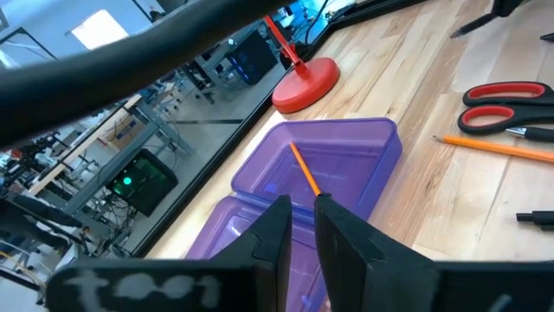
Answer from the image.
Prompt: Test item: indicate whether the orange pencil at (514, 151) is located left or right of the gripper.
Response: right

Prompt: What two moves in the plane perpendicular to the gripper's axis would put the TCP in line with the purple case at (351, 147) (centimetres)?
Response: right by 8.4, down by 5.7

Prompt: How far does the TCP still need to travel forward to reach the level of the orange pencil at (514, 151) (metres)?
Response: 0.133

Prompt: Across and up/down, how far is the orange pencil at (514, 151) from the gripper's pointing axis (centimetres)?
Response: right by 19.4, down by 2.1

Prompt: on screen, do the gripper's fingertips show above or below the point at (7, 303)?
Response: above

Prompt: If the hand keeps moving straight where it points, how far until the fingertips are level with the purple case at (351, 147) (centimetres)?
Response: 25.7

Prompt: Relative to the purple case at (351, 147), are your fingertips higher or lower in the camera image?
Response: lower

